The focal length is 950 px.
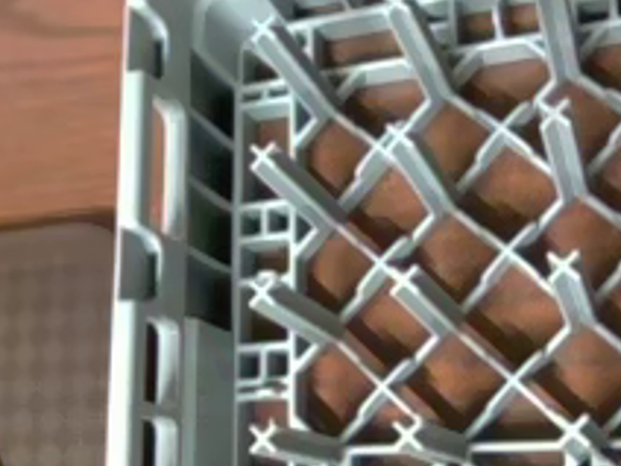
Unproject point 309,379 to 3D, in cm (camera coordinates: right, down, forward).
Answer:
(-0.1, 6.6, 42.1)

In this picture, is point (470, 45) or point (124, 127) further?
point (470, 45)

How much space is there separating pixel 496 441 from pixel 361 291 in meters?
0.09

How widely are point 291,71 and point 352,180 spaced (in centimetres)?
5.6

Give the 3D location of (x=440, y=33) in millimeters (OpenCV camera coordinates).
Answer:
(57, -87, 439)

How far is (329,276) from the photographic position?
1.422 ft

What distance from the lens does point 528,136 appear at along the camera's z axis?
0.42 m

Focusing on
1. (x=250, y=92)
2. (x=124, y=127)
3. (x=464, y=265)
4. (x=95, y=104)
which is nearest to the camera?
(x=124, y=127)

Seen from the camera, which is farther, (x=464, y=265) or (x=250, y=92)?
(x=250, y=92)

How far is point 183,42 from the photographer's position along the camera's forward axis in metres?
0.42

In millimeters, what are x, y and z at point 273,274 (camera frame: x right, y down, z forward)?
(-17, 19, 430)

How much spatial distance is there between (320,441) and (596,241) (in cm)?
13.8

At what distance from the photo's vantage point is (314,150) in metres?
0.45

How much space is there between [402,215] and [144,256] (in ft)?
0.40

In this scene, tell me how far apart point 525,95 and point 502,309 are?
0.09m

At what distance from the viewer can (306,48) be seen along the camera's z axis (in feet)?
1.50

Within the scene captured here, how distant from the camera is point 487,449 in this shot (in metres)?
0.38

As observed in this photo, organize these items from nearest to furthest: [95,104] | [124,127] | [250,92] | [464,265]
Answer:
[124,127]
[464,265]
[250,92]
[95,104]

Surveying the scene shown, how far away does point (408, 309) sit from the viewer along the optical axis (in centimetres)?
41.5

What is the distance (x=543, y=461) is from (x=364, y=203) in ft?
0.46

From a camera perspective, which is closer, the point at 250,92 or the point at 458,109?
the point at 458,109

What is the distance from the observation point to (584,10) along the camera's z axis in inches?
16.69

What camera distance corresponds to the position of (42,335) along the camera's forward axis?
482 mm
